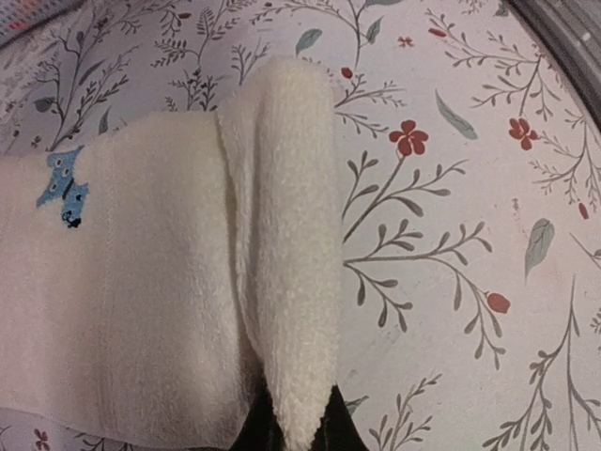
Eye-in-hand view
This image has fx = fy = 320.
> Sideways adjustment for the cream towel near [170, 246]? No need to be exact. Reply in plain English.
I need to move sideways to line up with the cream towel near [170, 246], and the move is 2 inches to the left.
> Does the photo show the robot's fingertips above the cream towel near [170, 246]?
No.
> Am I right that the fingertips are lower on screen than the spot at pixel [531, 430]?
No.
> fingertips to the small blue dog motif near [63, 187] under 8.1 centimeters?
no
